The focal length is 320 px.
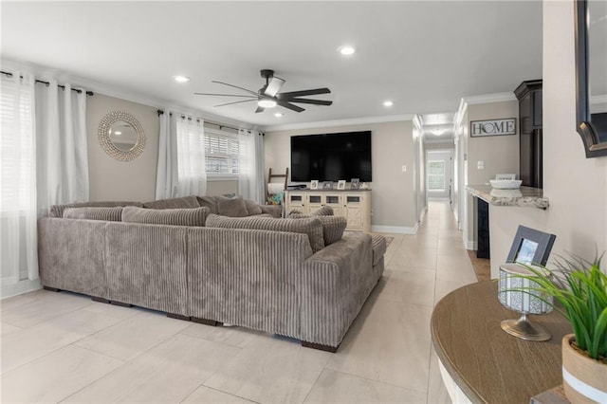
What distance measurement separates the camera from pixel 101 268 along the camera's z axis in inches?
117

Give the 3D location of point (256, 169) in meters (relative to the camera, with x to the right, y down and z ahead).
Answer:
(-1.07, -0.75, 7.33)

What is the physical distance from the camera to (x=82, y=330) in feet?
8.09

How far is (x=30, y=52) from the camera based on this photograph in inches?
122

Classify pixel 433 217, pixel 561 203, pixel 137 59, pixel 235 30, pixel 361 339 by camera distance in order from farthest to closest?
1. pixel 433 217
2. pixel 137 59
3. pixel 235 30
4. pixel 361 339
5. pixel 561 203

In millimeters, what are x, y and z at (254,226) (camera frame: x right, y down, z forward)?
(-367, 182, 2418)

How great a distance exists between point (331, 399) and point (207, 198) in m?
4.14

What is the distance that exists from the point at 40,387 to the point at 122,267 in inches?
45.8

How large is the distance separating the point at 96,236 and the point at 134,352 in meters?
1.34

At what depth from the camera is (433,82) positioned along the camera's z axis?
4219 mm

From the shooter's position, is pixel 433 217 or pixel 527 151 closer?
pixel 527 151

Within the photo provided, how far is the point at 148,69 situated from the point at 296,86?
5.85 ft

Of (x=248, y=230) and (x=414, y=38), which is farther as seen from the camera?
(x=414, y=38)

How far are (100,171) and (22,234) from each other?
1153mm

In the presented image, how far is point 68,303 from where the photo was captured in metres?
3.03

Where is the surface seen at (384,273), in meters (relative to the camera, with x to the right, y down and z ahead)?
(0.97, 0.85, 3.84)

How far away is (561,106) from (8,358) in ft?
10.8

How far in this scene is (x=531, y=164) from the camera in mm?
4156

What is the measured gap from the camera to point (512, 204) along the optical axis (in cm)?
140

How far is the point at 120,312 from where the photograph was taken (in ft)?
9.21

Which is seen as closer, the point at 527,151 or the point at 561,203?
the point at 561,203

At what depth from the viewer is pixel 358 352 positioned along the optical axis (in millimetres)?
2113

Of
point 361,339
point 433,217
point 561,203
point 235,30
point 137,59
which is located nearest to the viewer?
point 561,203
